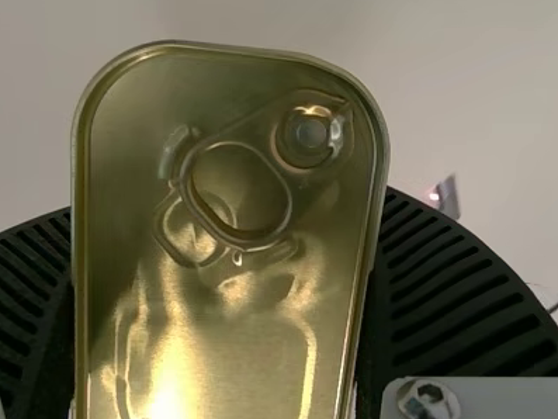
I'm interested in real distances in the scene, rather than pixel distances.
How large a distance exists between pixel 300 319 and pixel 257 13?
158 mm

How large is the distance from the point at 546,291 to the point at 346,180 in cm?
64.2

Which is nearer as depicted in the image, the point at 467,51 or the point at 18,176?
the point at 18,176

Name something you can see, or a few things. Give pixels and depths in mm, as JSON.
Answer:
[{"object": "can", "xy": [229, 287], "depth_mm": 101}]

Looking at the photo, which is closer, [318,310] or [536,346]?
[536,346]

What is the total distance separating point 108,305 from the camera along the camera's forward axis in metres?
0.100

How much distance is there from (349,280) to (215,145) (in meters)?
0.035

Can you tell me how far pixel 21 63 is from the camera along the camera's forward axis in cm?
19.1

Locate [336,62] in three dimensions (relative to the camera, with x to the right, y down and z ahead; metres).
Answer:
(0.027, -0.070, 0.261)

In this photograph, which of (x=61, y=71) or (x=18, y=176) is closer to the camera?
(x=61, y=71)

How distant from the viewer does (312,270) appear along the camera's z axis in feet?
0.332

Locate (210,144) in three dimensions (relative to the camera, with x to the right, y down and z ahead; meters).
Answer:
(-0.012, -0.012, 0.096)

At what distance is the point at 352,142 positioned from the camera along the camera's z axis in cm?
9.7

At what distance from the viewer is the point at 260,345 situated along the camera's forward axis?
104 mm

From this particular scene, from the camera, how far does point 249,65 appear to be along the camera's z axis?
9.4cm

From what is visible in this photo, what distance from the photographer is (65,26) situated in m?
0.189

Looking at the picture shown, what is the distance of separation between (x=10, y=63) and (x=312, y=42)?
0.127m

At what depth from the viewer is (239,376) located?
0.345 ft
